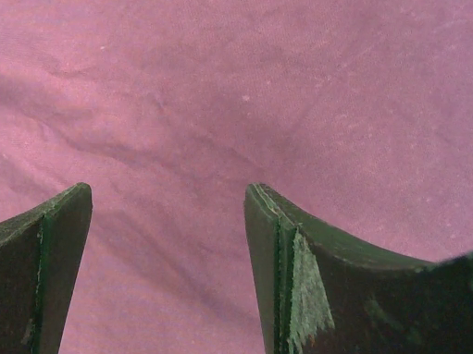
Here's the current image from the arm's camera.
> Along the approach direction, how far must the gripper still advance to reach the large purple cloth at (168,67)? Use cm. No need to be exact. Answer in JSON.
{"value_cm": 10}
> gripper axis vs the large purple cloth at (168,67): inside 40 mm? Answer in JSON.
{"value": true}
